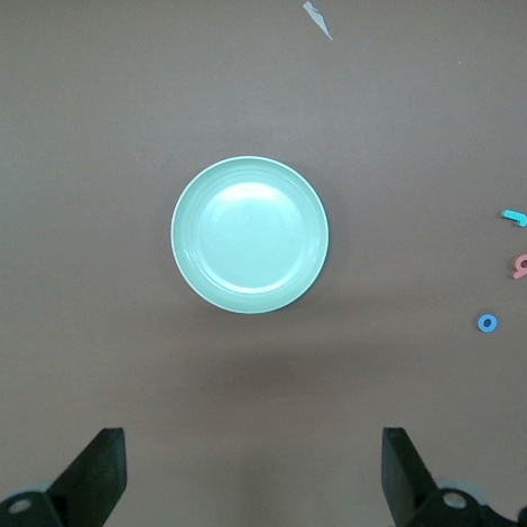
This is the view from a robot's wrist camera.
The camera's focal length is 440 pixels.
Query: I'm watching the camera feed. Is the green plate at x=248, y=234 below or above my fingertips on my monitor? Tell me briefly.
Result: In the picture, the green plate at x=248, y=234 is above the fingertips.
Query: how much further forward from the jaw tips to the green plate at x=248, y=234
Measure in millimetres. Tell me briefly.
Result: 410 mm forward.
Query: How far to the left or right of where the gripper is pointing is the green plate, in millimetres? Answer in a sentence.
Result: It comes to 35 mm to the left.
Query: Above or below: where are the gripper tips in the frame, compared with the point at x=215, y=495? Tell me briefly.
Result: The gripper tips appear above the point at x=215, y=495 in the frame.
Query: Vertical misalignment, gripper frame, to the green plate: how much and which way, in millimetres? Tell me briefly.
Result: Just 76 mm up.
